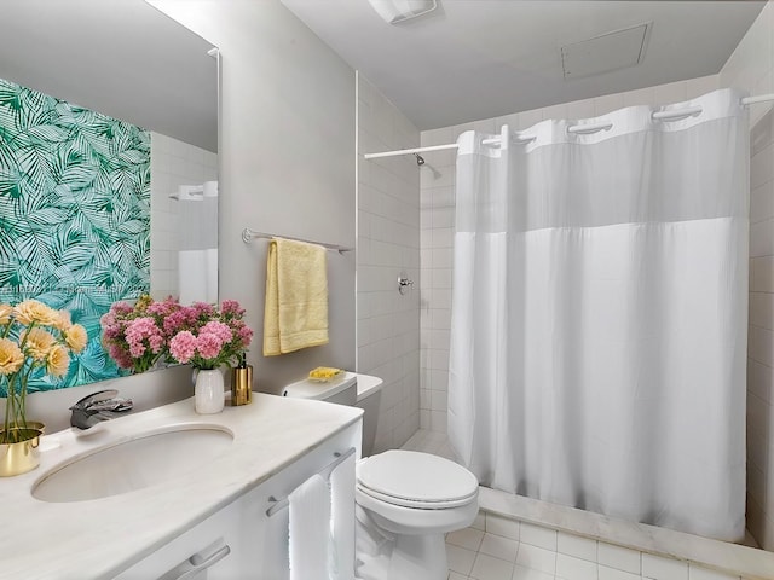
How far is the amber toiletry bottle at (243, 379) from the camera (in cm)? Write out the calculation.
Opposite edges: (243, 352), (241, 405)
Physical span: about 15.5 cm
Span in pixels = sqrt((243 - 241)^2 + (405 - 352)^2) = 53 px
Focal length: about 400 px
Distance = focal length * physical span / span in pixels = 400 * 15.5 / 53 = 117.0 cm
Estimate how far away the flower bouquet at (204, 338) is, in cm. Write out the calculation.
Opposite edges: (166, 336), (253, 336)
Physical span: about 23.6 cm
Span in pixels = 253 - 166 = 87 px
Distance = focal length * physical span / span in pixels = 400 * 23.6 / 87 = 108.5 cm
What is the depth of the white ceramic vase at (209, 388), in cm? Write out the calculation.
Opposite edges: (209, 369), (209, 414)
Physical span: about 12.2 cm
Span in pixels = 414 - 369 = 45 px
Distance = focal length * physical span / span in pixels = 400 * 12.2 / 45 = 108.4 cm
